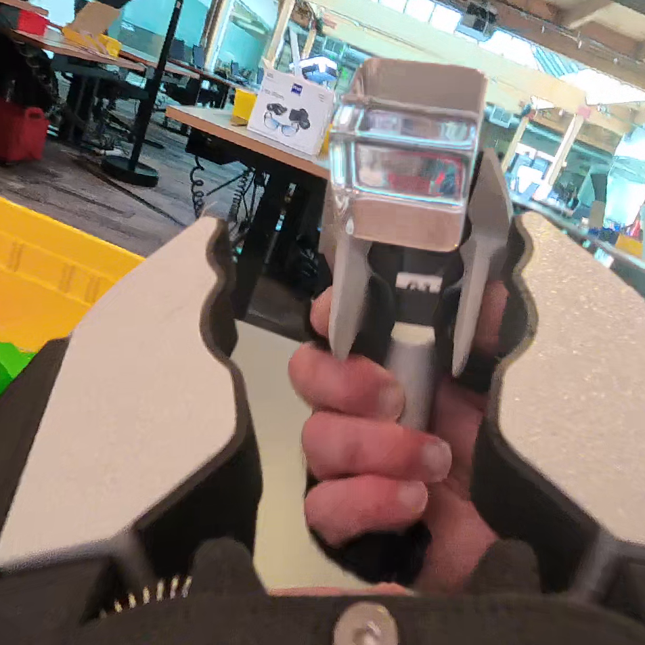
Operator: camera to the surface at (200, 244) distance pls
[A] 113 mm
[B] 247 mm
Robot: A
Operator: How far does the surface at (188, 549) lie from the point of view of this shot?
[A] 145 mm
[B] 73 mm
Robot: B
Operator: What's the distance from my viewpoint to the surface at (463, 643)?
[A] 24 mm
[B] 51 mm
Robot: B
